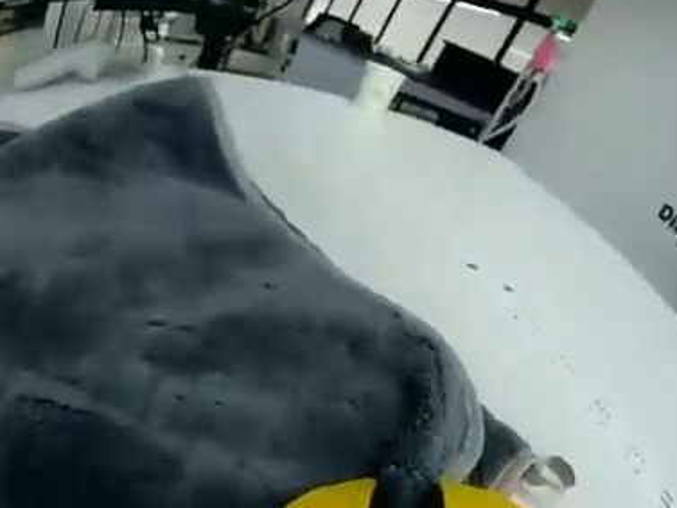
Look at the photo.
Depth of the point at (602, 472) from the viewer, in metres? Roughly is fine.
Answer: 0.13 metres from the camera.
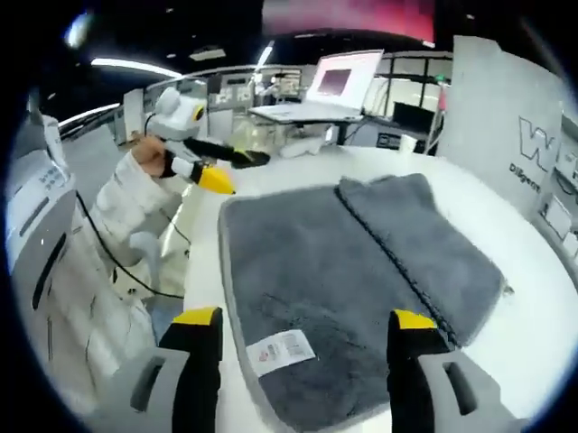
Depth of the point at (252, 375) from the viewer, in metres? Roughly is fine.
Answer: 0.12 metres from the camera.
